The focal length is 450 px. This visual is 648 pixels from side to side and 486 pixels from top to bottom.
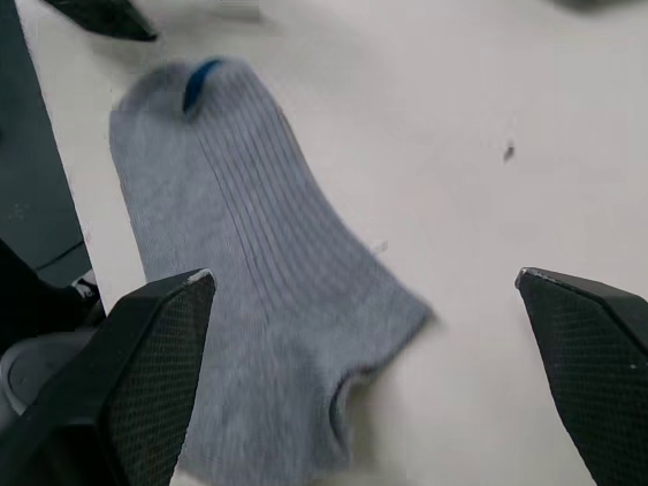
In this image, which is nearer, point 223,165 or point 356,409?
point 356,409

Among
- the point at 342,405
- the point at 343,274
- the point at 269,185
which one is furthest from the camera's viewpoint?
the point at 269,185

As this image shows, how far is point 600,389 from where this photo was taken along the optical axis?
7.2cm

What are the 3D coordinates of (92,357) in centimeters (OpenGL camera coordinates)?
(-3.2, -1.6, -6.3)

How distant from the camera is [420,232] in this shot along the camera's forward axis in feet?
0.516

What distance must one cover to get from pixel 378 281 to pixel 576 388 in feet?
0.246

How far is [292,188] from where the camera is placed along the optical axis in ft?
0.575

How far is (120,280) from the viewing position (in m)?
0.178

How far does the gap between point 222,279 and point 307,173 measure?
53 millimetres

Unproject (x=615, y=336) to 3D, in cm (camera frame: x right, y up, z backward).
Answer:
(4.5, -1.4, -6.8)

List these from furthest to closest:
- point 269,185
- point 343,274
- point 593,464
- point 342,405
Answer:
point 269,185
point 343,274
point 342,405
point 593,464

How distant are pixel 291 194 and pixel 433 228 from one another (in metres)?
0.055

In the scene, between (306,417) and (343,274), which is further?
(343,274)

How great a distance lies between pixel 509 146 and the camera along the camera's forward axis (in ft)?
0.541

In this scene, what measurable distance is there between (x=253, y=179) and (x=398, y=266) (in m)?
0.070

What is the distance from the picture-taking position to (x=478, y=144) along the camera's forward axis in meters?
0.169

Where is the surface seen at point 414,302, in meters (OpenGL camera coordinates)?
(0.029, -0.019, -0.142)

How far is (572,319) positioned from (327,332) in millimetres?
77

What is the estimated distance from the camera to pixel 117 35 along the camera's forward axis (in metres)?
0.207

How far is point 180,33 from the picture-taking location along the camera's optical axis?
9.73 inches

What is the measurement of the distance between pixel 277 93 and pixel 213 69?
3.6 centimetres

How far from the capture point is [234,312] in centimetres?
15.4

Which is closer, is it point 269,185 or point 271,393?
point 271,393
